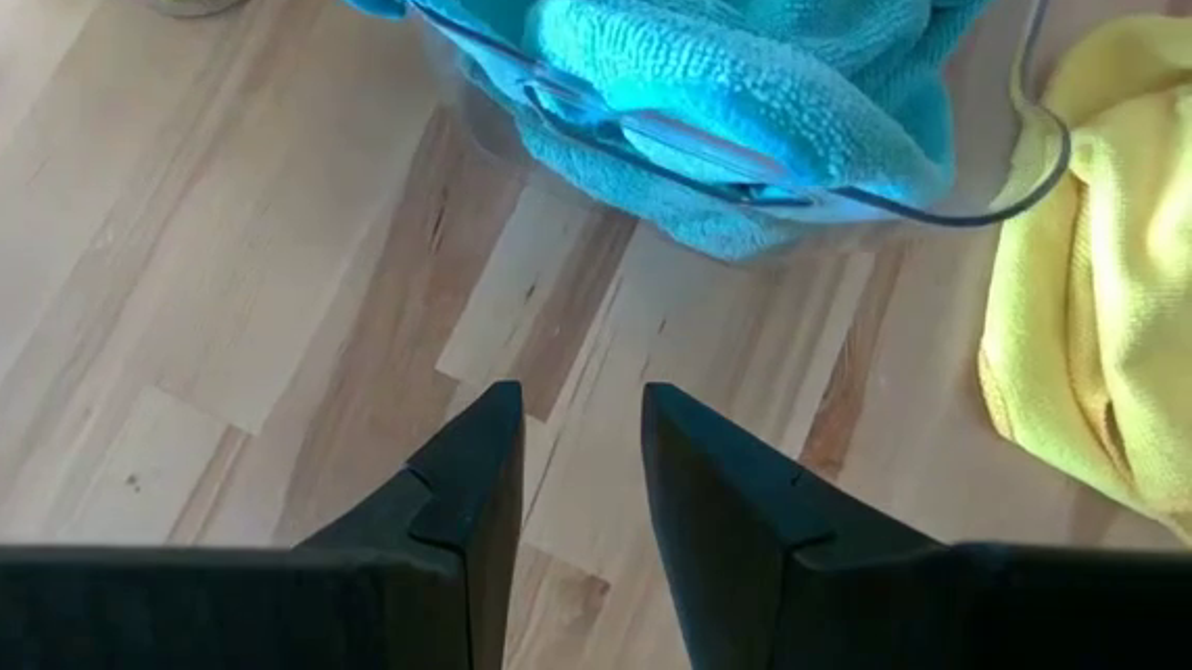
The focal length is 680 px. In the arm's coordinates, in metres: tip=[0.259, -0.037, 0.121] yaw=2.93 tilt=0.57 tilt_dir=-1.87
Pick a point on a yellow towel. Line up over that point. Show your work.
Yellow towel: pixel (1088, 328)
Spot straight below the gripper: (539, 436)
Gap right in the picture ~ 0.195 m
Gap up in the picture ~ 0.036 m
Picture right, in the arm's axes = (cos(yaw), sin(yaw)) = (cos(2.93), sin(2.93)) = (-0.978, 0.210)
Picture up, in the arm's axes = (-sin(yaw), cos(yaw)) = (-0.210, -0.978)
Move = gap right * picture right + gap up * picture up = 0.195 * (-0.978, 0.210) + 0.036 * (-0.210, -0.978) = (-0.198, 0.006) m
Goal = tip + move = (0.259, -0.037) + (-0.198, 0.006) = (0.061, -0.031) m
Distance to move = sqrt((-0.198)**2 + 0.006**2) = 0.198 m
Lined up before the move (within 0.02 m)? 0.198 >= 0.02, so no
